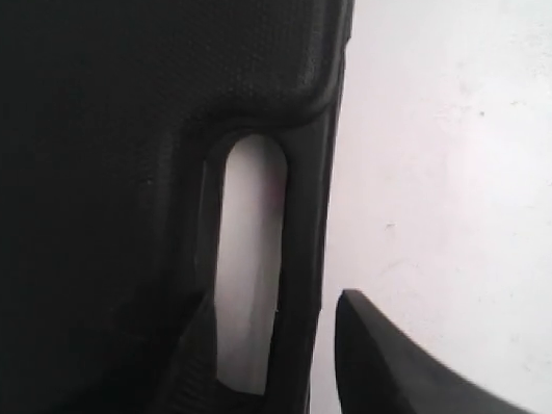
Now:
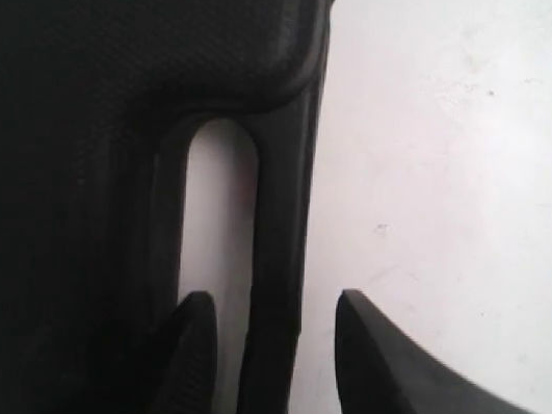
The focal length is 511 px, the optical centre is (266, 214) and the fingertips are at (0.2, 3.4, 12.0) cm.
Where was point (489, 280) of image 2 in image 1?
[483, 271]
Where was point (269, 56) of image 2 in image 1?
[298, 85]
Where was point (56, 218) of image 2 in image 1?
[125, 213]
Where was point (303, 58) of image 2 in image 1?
[323, 87]
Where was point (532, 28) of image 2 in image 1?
[516, 59]
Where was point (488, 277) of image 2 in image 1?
[482, 269]
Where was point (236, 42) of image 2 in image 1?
[272, 75]
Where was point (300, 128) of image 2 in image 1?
[321, 141]
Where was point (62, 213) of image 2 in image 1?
[130, 209]
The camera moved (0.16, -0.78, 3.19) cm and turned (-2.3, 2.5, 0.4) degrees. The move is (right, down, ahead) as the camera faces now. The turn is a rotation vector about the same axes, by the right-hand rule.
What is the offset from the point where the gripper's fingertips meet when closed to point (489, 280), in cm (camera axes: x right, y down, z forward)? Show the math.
In image 1: (483, 271)
Lens distortion: small
Corrected for the turn = (483, 271) rotated by (2.3, -2.5, -0.4) degrees = (457, 248)
Shift in x = 457 - 489 = -32 px
Pixels from centre = 457 - 266 = 191 px
Depth = (focal length * move right - pixels from centre * move ahead) / shift = (511 * 0.16 - 191 * 3.19) / (-32) = (81.76 - 609.29) / (-32) = -527.53 / (-32) = 16.5 cm
Right of the camera = (x - centre x) * depth / focal length = (489 - 266) * 16.5 / 511 = 7.2 cm
Down from the camera = (y - centre y) * depth / focal length = (280 - 214) * 16.5 / 511 = 2.1 cm
Offset = (right, down, depth) - fingertips = (7.2, 2.1, 16.5) - (0.2, 3.4, 12.0) = (7.0, -1.3, 4.5) cm
If I closed now, would that point be between the fingertips? no
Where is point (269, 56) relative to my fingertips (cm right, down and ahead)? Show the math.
In image 1: (298, 85)
Lens distortion: small
Corrected for the turn = (298, 85) rotated by (2.3, -2.5, -0.4) degrees = (275, 63)
Shift in y = 63 - 56 = 7 px, too small to triangulate
Depth by eye ~ 10.7 cm
Right of the camera = (x - centre x) * depth / focal length = (269 - 266) * 10.7 / 511 = 0.1 cm
Down from the camera = (y - centre y) * depth / focal length = (56 - 214) * 10.7 / 511 = -3.3 cm
Offset = (right, down, depth) - fingertips = (0.1, -3.3, 10.7) - (0.2, 3.4, 12.0) = (-0.1, -6.7, -1.3) cm
If I closed now, would that point be between the fingertips? no
